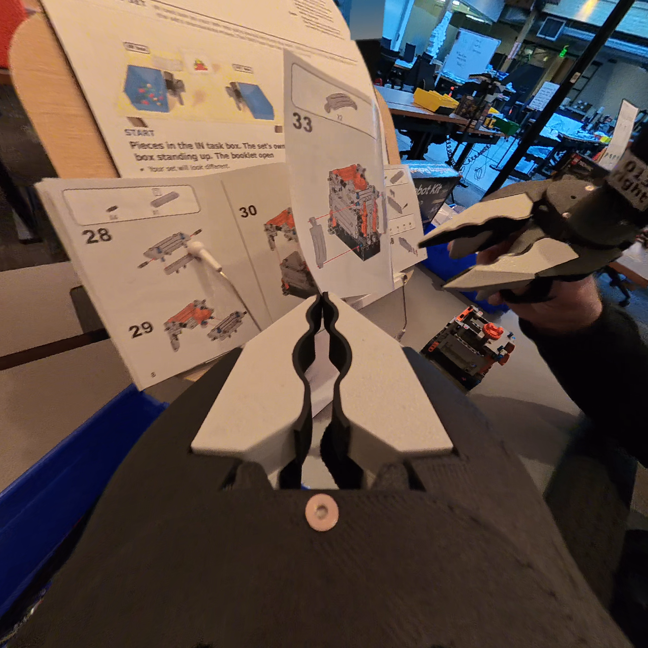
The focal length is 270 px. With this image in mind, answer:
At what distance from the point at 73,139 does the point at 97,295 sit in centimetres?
8.6

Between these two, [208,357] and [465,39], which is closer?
[208,357]

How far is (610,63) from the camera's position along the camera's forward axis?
179.40 inches

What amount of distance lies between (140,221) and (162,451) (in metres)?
0.16

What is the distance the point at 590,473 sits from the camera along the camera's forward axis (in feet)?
1.32

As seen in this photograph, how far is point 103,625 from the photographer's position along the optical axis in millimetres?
38

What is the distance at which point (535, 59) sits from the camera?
4811mm

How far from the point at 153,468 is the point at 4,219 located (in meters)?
2.12

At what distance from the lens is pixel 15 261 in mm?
1232

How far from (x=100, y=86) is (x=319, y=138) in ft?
0.43

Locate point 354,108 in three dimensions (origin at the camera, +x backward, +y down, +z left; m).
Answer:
(-0.158, -0.126, -0.018)

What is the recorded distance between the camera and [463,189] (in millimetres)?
3439

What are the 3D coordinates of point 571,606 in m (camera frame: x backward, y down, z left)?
(-0.042, 0.044, -0.038)

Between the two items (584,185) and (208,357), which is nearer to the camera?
(208,357)

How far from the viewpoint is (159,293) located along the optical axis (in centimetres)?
17.5

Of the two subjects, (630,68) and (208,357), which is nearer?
(208,357)

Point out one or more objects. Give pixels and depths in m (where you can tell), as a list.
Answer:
- white cable (210, 261)
- instruction booklet (158, 266): 0.174 m
- light wood board (45, 105): 0.143 m
- printed sheet (196, 87): 0.188 m

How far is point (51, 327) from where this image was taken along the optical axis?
0.36m
